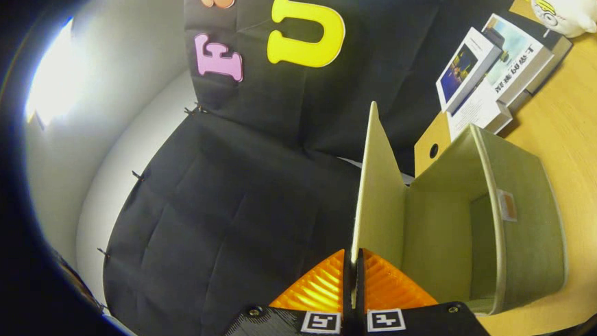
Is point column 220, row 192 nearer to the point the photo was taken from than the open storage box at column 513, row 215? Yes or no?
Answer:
No
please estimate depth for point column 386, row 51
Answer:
Around 25.0 inches
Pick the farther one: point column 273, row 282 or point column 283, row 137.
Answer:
Point column 283, row 137
